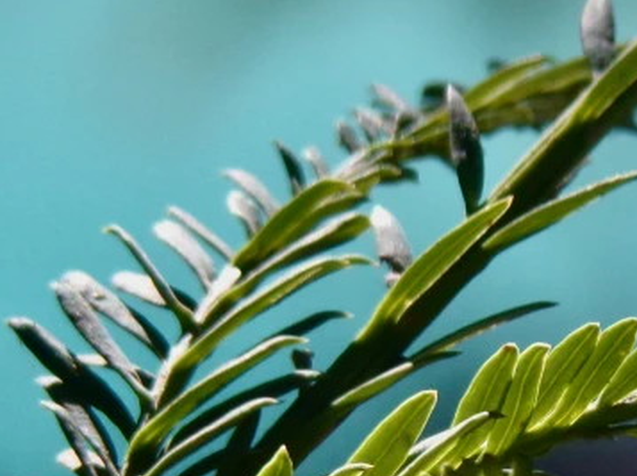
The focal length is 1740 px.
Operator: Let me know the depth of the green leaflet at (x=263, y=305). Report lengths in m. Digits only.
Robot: 0.163
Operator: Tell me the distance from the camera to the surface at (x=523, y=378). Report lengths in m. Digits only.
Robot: 0.142
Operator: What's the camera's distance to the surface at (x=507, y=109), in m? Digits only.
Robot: 0.197
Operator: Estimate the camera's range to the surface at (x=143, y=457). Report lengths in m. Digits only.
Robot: 0.162
